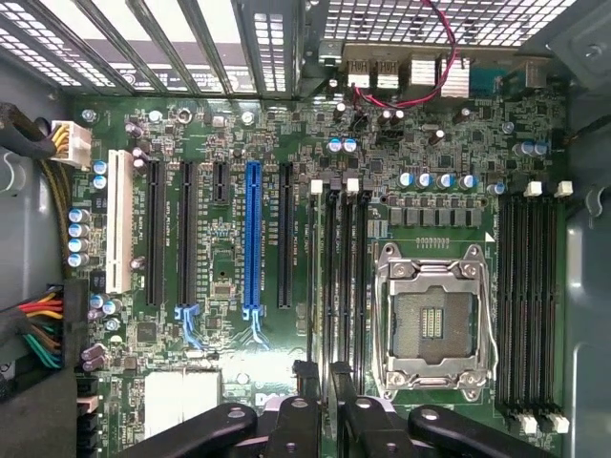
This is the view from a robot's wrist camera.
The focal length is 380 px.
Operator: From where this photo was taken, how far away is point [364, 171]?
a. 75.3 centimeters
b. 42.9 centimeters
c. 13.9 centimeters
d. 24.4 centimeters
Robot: d
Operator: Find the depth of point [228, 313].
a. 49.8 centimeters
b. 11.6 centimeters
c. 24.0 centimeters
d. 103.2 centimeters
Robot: c
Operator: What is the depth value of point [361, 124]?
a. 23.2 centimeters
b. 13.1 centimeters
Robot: a
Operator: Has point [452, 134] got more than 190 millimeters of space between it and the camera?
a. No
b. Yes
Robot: b
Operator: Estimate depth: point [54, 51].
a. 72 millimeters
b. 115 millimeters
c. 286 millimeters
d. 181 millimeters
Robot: d
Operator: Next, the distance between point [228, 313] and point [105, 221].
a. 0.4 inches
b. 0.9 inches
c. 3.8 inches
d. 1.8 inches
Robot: c
